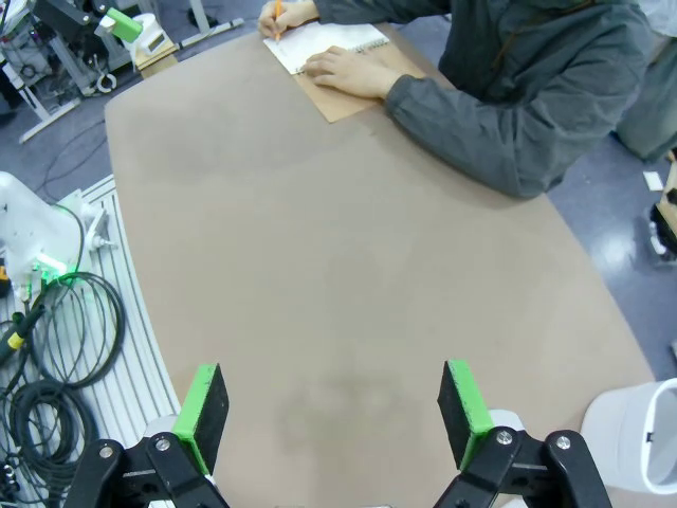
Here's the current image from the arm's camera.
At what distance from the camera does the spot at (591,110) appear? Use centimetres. 40.9
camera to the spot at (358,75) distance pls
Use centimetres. 57.2
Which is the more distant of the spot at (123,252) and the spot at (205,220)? spot at (123,252)
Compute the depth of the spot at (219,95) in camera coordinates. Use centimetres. 61.7
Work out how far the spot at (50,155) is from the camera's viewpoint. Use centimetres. 166.2
